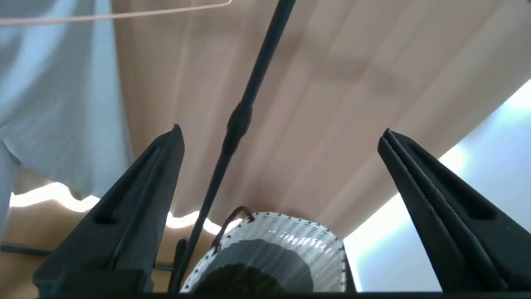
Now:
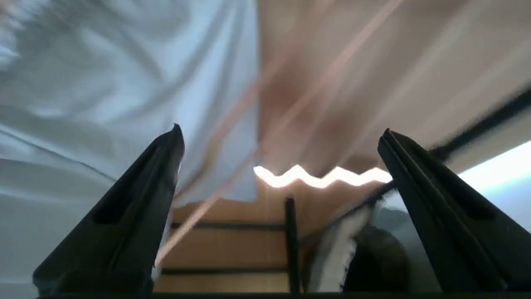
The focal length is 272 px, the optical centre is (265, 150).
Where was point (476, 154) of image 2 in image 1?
[358, 210]
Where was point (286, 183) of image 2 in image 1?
[183, 225]
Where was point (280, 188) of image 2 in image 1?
[175, 229]
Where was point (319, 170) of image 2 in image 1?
[219, 214]
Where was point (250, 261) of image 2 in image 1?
out of view
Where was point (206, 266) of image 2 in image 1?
out of view
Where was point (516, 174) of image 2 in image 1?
[388, 228]
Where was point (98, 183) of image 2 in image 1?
out of view
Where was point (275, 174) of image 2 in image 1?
[173, 213]
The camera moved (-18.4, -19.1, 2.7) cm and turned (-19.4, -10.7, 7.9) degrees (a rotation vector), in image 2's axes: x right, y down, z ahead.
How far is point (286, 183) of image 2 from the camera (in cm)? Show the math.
Same point in image 1: (183, 225)
Lens distortion: small
With the camera's turn undone = (183, 225) rotated by (19.4, 10.7, -7.9) degrees = (242, 137)
Shift in y = 137 - 183 = -46 px
Pixels from centre = 137 - 150 = -13 px
Depth = (focal length * move down - pixels from centre * move ahead) / shift = (272 * (-19.1) - (-13) * 2.7) / (-46) = (-5195.2 - (-35.1)) / (-46) = -5160.1 / (-46) = 112.2 cm
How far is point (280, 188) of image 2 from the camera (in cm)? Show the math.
Same point in image 1: (175, 229)
Lens distortion: small
With the camera's turn undone = (175, 229) rotated by (19.4, 10.7, -7.9) degrees = (236, 141)
Shift in y = 141 - 188 = -47 px
Pixels from centre = 141 - 150 = -9 px
Depth = (focal length * move down - pixels from centre * move ahead) / shift = (272 * (-19.1) - (-9) * 2.7) / (-47) = (-5195.2 - (-24.3)) / (-47) = -5170.9 / (-47) = 110.0 cm
